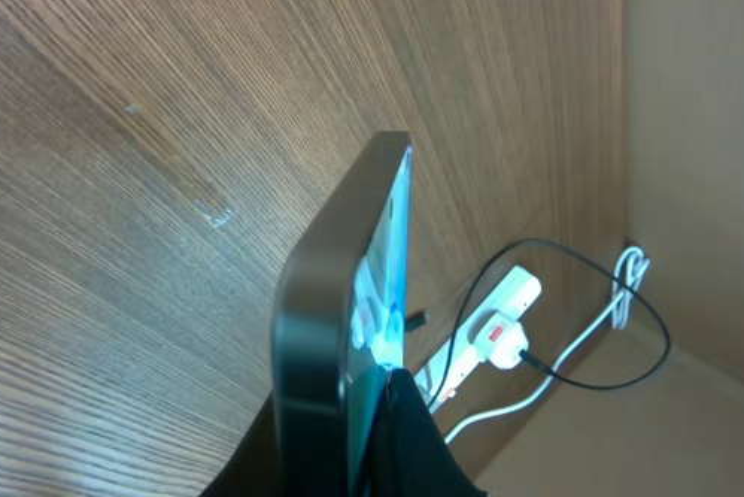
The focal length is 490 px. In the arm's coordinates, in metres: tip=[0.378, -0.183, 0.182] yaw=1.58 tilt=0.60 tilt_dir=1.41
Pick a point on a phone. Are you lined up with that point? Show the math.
Phone: pixel (340, 288)
Going straight down, the gripper lands at: (109, 121)
Offset right in the image ≈ -0.009 m, after correcting for the viewing angle (in raw pixels, the point is right of the landing spot)
Offset up in the image ≈ 0.042 m, after correcting for the viewing angle (in raw pixels, the point is below the landing spot)
Image right, in the arm's axes = (cos(yaw), sin(yaw)) = (cos(1.58), sin(1.58)) = (-0.009, 1.000)
Image up, in the arm's axes = (-sin(yaw), cos(yaw)) = (-1.000, -0.009)
Move = offset right × image right + offset up × image up = -0.009 × (-0.009, 1.000) + 0.042 × (-1.000, -0.009) = (-0.042, -0.009) m
Target = tip + move = (0.378, -0.183) + (-0.042, -0.009) = (0.336, -0.192) m
Distance to move = √((-0.042)² + (-0.009)²) = 0.043 m
Lined up (within 0.02 m)? 0.043 ≥ 0.02, so no
